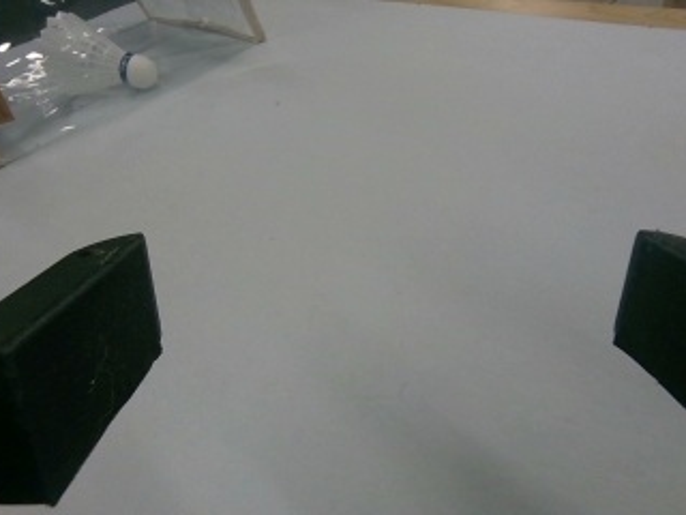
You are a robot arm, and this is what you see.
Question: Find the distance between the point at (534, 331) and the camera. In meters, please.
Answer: 0.166 meters

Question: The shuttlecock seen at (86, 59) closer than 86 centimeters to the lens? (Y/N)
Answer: Y

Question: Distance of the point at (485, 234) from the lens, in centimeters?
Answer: 20.6 centimeters

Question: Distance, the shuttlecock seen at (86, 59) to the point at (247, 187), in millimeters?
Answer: 233 millimeters

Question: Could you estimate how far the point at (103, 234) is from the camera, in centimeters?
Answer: 25.4 centimeters

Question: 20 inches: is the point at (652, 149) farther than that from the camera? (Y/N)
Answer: N

